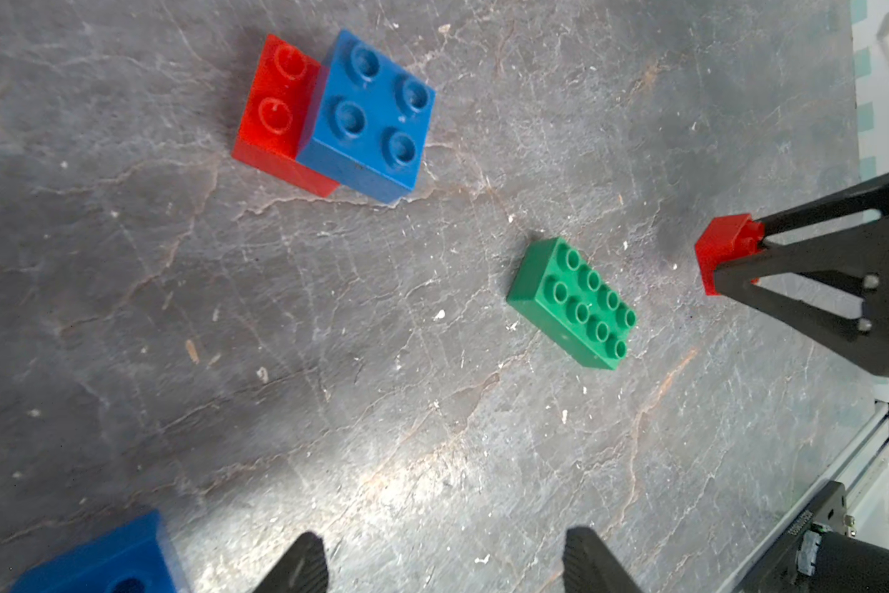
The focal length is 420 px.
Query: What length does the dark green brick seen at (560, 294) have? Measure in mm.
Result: Approx. 66 mm.
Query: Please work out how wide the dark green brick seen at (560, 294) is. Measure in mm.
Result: Approx. 35 mm.
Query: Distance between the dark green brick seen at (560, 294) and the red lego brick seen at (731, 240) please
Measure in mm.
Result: Approx. 110 mm.
